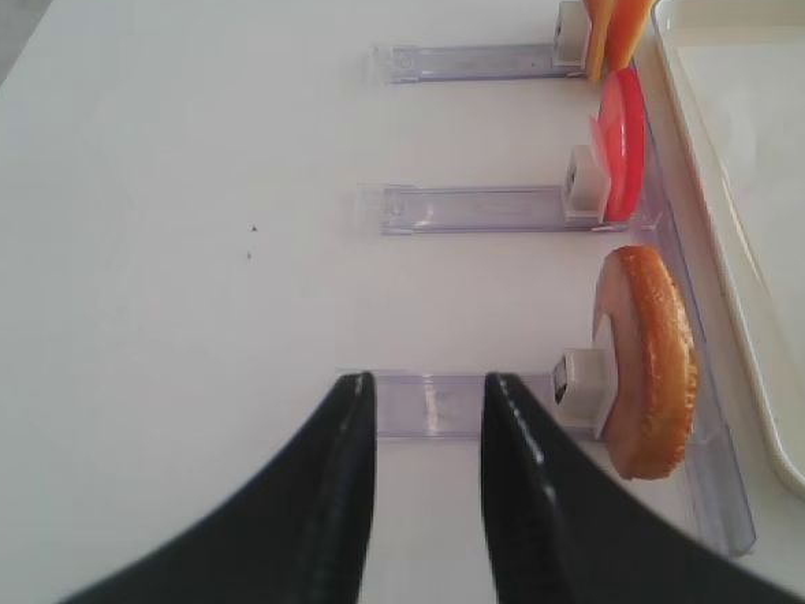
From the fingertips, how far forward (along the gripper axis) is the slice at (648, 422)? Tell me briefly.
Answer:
97 millimetres more.
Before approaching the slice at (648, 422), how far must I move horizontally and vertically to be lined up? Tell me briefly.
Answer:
Go 80 millimetres right and 76 millimetres down.
